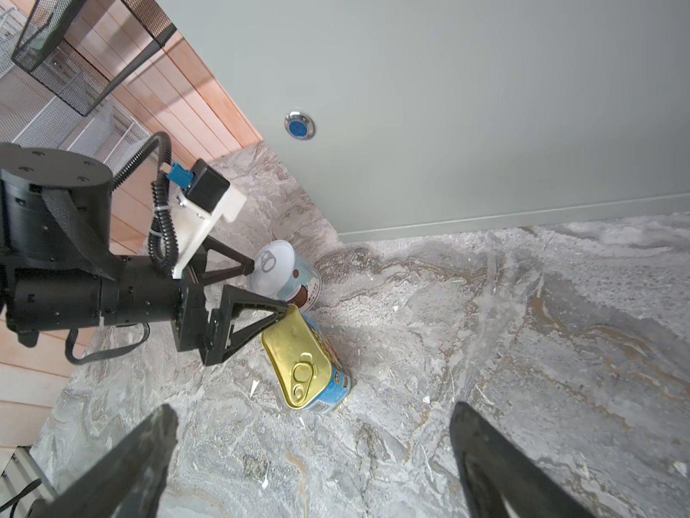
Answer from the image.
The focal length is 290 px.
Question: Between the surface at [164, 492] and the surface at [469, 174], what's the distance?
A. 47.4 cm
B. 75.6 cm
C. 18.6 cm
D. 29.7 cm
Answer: A.

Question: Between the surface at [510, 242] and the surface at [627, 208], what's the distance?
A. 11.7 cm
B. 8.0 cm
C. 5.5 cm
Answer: B.

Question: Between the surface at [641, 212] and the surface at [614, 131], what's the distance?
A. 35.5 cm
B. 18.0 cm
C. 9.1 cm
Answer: C.

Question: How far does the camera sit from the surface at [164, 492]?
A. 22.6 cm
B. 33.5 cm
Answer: B.

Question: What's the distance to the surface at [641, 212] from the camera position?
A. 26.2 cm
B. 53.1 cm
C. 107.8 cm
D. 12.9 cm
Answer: A.

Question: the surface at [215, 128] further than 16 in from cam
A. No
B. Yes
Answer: B.

